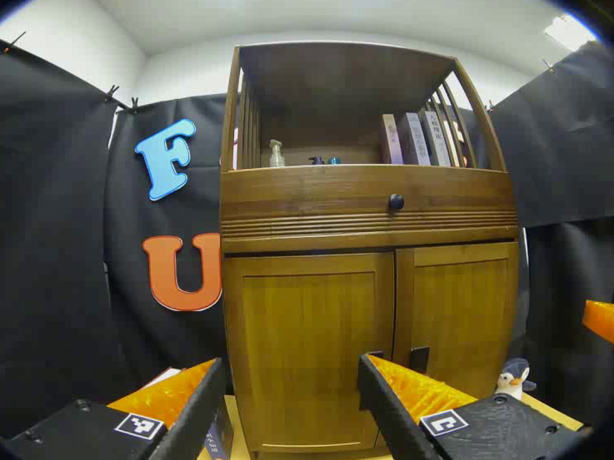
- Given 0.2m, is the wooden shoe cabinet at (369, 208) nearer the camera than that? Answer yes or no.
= No.
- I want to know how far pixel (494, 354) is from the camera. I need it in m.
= 0.379
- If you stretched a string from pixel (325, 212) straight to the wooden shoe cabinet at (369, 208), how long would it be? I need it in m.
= 0.070
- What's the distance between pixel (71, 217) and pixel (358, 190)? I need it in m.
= 0.832
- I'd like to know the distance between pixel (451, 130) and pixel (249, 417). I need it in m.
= 0.892
